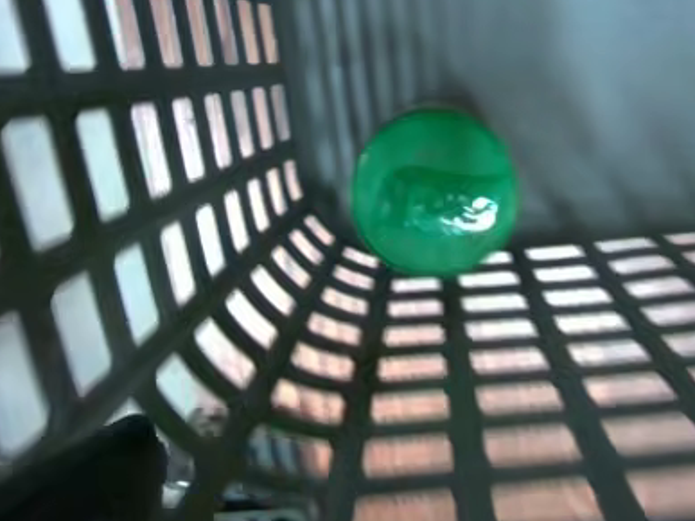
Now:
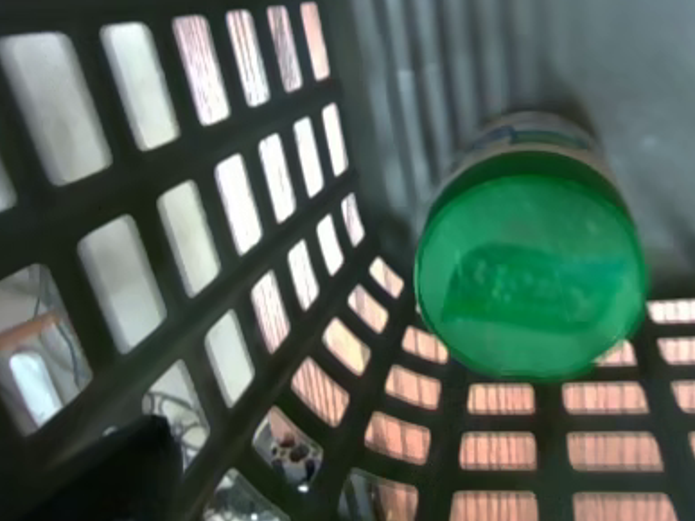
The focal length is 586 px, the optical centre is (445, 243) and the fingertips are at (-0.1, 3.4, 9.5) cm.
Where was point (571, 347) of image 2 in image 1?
[466, 245]
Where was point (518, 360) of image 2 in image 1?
[426, 258]
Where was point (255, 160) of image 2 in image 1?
[202, 109]
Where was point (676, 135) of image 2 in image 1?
[541, 121]
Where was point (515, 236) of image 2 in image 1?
[423, 161]
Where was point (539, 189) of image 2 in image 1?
[440, 126]
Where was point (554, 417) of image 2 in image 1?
[456, 314]
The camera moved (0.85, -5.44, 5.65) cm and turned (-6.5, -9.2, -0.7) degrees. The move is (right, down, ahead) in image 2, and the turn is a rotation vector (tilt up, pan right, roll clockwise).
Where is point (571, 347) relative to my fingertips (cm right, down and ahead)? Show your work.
Match in image 1: (466, 245)
Lens distortion: small
Corrected for the turn = (466, 245) rotated by (6.5, 9.2, 0.7) degrees = (563, 178)
Parallax in y = 178 - 347 = -169 px
Pixels from centre = 178 - 243 = -65 px
Depth = (focal length × move down - pixels from centre × move ahead) / parallax = (586 × (-5.44) - (-65) × 5.65) / (-169) = (-3187.84 - (-367.25)) / (-169) = -2820.59 / (-169) = 16.7 cm
Right of the camera = (x - centre x) × depth / focal length = (571 - 445) × 16.7 / 586 = 3.6 cm
Down from the camera = (y - centre y) × depth / focal length = (347 - 243) × 16.7 / 586 = 3.0 cm
From the fingertips = (right, down, depth) - fingertips = (3.6, 3.0, 16.7) - (-0.1, 3.4, 9.5) = (3.7, -0.4, 7.2) cm
Between the fingers? no
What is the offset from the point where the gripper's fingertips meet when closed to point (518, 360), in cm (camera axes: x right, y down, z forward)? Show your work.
Match in image 1: (426, 258)
Lens distortion: small
Corrected for the turn = (426, 258) rotated by (6.5, 9.2, 0.7) degrees = (521, 191)
Parallax in y = 191 - 360 = -169 px
Pixels from centre = 191 - 243 = -52 px
Depth = (focal length × move down - pixels from centre × move ahead) / parallax = (586 × (-5.44) - (-52) × 5.65) / (-169) = (-3187.84 - (-293.8)) / (-169) = -2894.04 / (-169) = 17.1 cm
Right of the camera = (x - centre x) × depth / focal length = (518 - 445) × 17.1 / 586 = 2.1 cm
Down from the camera = (y - centre y) × depth / focal length = (360 - 243) × 17.1 / 586 = 3.4 cm
From the fingertips = (right, down, depth) - fingertips = (2.1, 3.4, 17.1) - (-0.1, 3.4, 9.5) = (2.2, 0.0, 7.6) cm
Between the fingers? no
